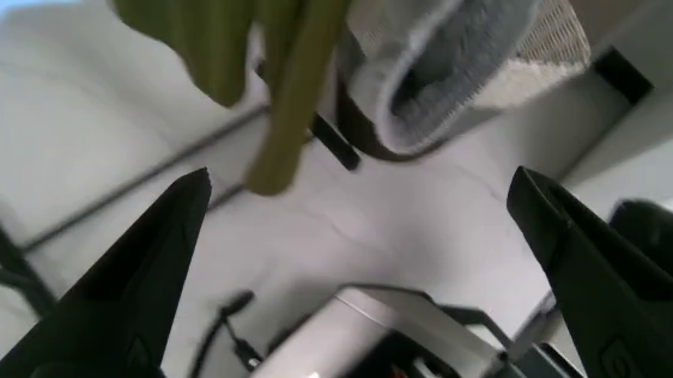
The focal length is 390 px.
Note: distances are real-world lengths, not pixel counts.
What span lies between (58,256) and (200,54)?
0.585 metres

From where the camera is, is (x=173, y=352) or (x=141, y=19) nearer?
(x=141, y=19)

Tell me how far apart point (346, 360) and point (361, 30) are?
54.4 cm

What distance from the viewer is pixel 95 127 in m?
0.885

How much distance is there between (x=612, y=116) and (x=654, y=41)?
0.880ft

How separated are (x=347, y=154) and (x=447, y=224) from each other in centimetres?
32.3

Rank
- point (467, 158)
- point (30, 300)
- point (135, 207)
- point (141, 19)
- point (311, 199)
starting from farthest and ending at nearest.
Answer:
point (467, 158) → point (311, 199) → point (135, 207) → point (30, 300) → point (141, 19)

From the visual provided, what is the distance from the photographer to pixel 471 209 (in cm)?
108.3

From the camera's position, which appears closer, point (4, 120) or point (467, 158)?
point (4, 120)

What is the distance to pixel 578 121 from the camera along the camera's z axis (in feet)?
4.456

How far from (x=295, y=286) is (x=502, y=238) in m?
0.589

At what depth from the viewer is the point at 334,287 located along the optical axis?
88.9 centimetres

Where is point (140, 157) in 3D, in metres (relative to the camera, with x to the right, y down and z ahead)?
(-0.454, -0.074, 0.884)

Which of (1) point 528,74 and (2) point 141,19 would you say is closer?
(2) point 141,19

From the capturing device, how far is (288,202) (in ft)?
3.088

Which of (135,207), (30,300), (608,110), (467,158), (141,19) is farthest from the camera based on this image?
(608,110)

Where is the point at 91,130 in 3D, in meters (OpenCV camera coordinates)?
(-0.567, -0.135, 0.878)

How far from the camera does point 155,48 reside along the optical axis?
1011 millimetres

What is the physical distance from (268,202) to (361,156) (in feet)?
0.944

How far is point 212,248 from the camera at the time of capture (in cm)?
84.9

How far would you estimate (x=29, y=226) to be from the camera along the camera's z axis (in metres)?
0.764

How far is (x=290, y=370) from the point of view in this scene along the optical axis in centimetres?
56.4

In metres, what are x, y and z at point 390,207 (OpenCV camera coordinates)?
(0.141, 0.048, 1.014)
